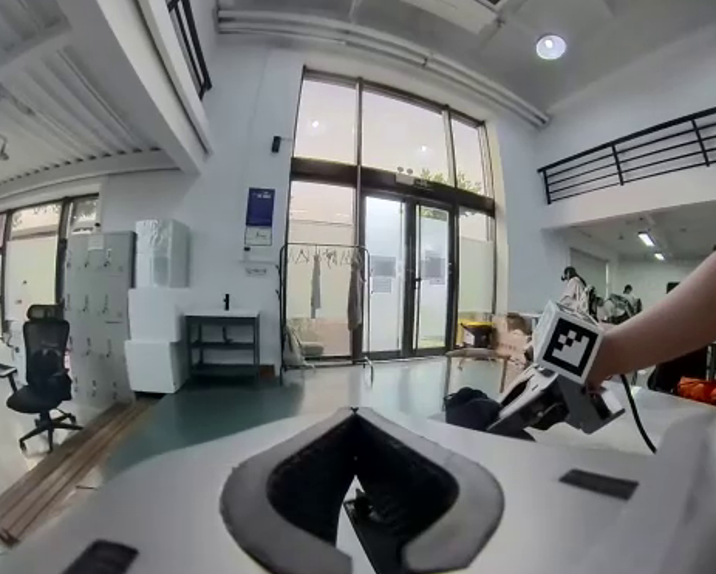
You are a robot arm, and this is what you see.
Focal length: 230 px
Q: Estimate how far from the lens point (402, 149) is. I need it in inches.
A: 124.9 in
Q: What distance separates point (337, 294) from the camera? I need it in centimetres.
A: 280.3 cm
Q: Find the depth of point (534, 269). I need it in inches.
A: 142.4 in
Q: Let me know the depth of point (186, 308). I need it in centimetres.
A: 197.1 cm
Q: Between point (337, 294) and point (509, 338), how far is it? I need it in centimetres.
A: 246.1 cm
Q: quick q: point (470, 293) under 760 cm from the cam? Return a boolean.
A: True
